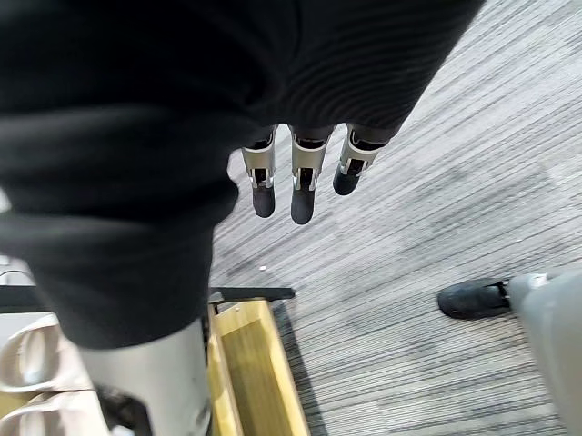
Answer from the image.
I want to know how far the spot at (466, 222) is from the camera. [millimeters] Looks like 537 mm.
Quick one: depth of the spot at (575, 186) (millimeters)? The camera is 454 mm from the spot at (575, 186).
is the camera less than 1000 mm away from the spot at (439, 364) yes
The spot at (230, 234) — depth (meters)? 0.918 m.
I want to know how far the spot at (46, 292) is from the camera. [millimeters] About 50 mm.
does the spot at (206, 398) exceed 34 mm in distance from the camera yes
